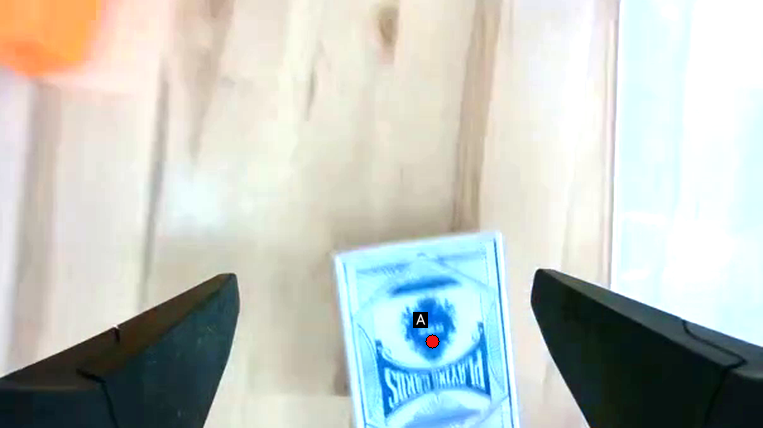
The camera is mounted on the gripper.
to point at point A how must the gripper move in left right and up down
right 1.9 centimetres / down 4.2 centimetres
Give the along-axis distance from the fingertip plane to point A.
3.7 centimetres
